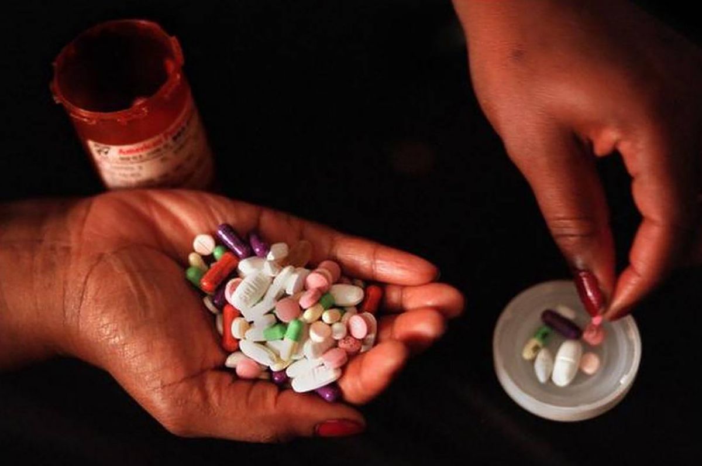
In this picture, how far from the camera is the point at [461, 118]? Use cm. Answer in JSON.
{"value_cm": 68.6}
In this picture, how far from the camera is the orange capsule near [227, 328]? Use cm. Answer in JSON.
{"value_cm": 57.1}
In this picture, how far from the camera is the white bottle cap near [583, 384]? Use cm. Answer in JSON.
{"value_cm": 61.0}
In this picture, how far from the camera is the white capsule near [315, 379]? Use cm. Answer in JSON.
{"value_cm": 55.7}
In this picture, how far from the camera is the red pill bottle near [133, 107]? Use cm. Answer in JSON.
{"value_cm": 59.6}
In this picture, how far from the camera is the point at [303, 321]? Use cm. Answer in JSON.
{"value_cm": 57.4}
